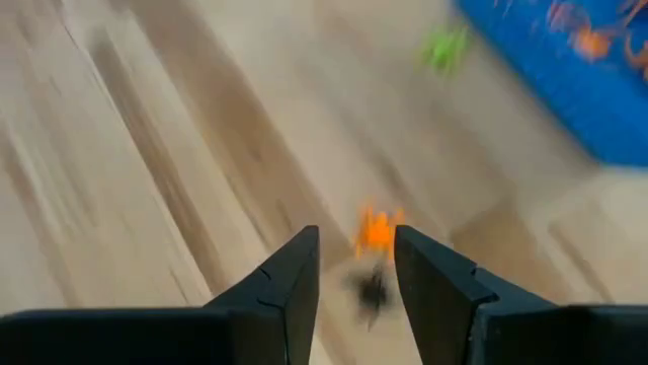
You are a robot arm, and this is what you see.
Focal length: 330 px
Give me the range from the camera to the orange spider at (377, 228). Give it in mm. Reply in plain English.
=> The depth is 182 mm.
Say which is nearer to the lens: the surface at (525, 81) or the surface at (461, 349). Reply in plain English.
=> the surface at (461, 349)
Which one's nearer, the surface at (140, 179) or the black spider at (370, 290)? Reply in plain English.
=> I'd say the black spider at (370, 290).
What is the distance between the black spider at (370, 290) and the orange spider at (377, 228), measured point to point, in mm? Reply in plain English.
=> Just about 34 mm.
Find out if the surface at (547, 165) is farther than 320 mm from the camera
=> No.
